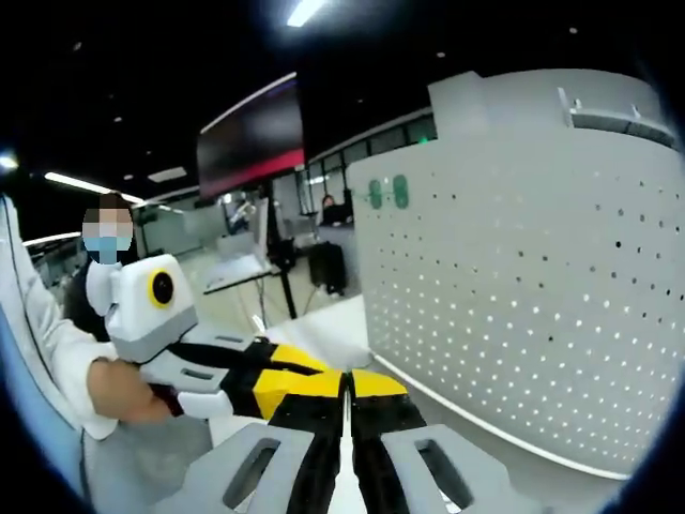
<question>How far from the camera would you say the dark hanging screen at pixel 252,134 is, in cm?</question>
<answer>approx. 62.5 centimeters</answer>
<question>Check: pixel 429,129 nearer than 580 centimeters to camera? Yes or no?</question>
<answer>yes</answer>
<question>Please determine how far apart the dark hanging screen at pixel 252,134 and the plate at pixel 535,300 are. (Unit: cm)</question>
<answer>approx. 83.0 centimeters</answer>
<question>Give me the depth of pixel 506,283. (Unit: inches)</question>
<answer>approx. 7.2 inches</answer>
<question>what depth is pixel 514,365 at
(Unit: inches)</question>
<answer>approx. 7.2 inches</answer>
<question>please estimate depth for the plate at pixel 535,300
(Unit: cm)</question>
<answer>approx. 15.7 centimeters</answer>
